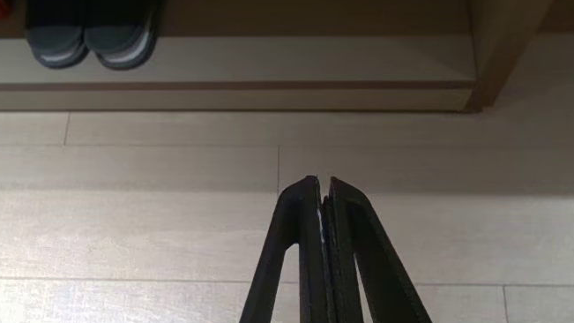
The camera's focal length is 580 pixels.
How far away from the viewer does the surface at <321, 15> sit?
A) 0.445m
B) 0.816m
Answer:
B
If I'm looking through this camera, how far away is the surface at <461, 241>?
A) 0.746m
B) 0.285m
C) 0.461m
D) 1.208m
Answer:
A
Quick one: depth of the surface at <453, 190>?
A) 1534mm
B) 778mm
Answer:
B
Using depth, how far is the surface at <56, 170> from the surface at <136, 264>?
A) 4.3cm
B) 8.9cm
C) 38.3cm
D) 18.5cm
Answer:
D
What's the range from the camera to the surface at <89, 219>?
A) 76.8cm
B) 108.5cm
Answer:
A
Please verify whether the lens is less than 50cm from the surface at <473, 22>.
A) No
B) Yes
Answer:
A
